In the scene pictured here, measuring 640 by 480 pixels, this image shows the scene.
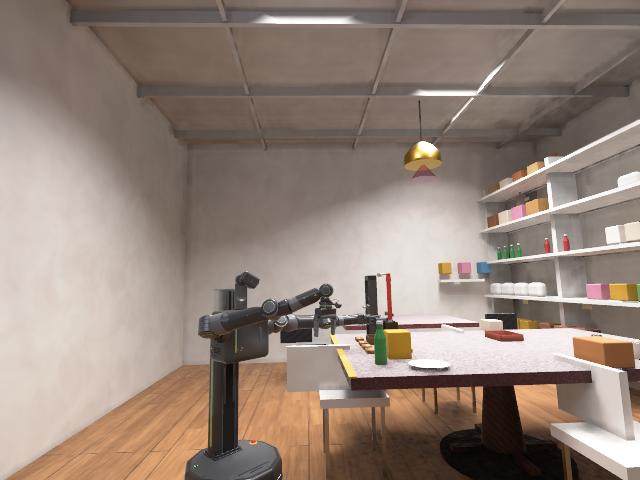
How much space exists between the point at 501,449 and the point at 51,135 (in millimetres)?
3971

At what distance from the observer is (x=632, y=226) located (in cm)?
330.7

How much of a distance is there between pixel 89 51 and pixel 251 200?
9.972 feet

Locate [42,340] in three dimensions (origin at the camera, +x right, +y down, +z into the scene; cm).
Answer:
(-205.9, 74.6, 267.5)

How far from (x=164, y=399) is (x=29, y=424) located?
1489 mm

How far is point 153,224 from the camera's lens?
183.13 inches

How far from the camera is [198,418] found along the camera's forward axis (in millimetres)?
3329

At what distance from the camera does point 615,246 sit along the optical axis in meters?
3.364

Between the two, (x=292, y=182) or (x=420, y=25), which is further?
(x=292, y=182)

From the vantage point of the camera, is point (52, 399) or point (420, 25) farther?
point (420, 25)

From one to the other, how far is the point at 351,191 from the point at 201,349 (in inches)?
138.16

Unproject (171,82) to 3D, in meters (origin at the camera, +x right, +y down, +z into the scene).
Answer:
(-1.748, -1.854, 4.243)

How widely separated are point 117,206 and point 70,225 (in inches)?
31.14

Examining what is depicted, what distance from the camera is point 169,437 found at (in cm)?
292.1

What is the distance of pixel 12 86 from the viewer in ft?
7.998

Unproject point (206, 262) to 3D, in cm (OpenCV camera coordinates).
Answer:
(-183.7, 36.4, 583.4)

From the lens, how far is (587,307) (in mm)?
3877

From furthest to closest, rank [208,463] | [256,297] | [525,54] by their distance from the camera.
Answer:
1. [256,297]
2. [525,54]
3. [208,463]

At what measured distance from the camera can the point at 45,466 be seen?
2.483 meters

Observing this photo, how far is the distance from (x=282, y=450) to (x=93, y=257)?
2.385 metres

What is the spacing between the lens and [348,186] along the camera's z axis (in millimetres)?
6073

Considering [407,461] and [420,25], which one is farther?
[420,25]

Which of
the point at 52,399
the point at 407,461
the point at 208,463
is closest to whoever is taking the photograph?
the point at 208,463
